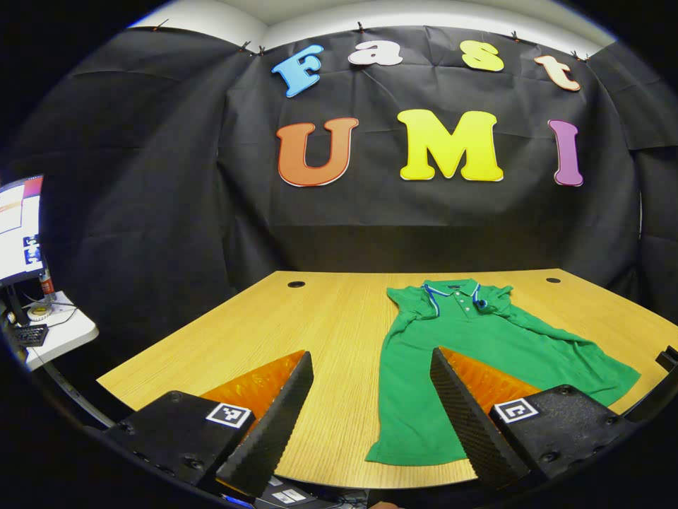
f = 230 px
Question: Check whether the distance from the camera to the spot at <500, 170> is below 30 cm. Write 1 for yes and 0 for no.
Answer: 0

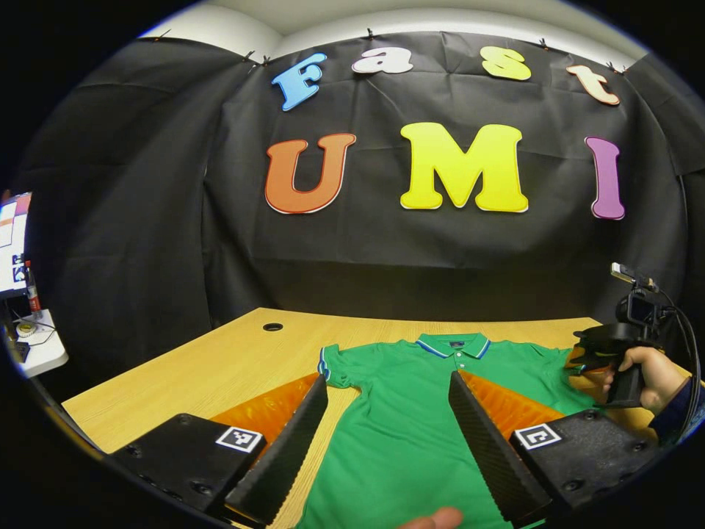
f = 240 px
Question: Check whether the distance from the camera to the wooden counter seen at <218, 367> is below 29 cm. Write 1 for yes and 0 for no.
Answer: 0

